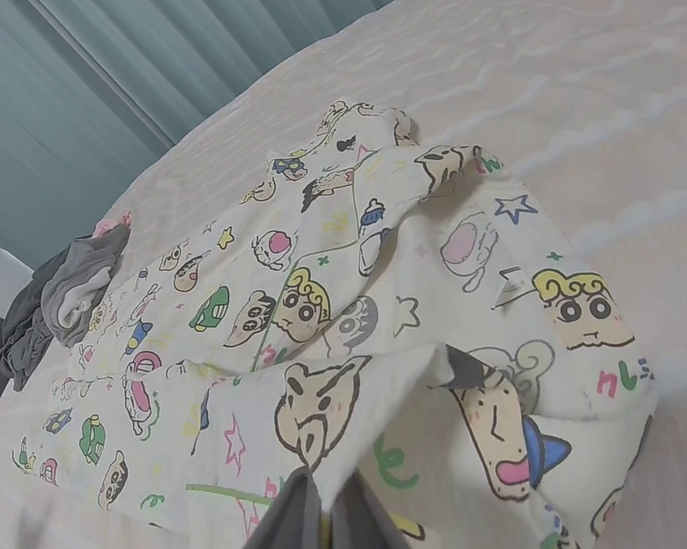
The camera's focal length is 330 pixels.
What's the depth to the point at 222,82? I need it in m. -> 1.372m
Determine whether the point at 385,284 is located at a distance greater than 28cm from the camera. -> no
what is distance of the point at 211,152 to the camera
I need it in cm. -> 72.8cm
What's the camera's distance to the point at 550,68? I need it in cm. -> 24.6cm
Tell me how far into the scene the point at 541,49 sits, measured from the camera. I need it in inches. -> 10.7in
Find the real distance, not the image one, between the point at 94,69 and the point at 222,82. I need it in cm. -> 64.1cm
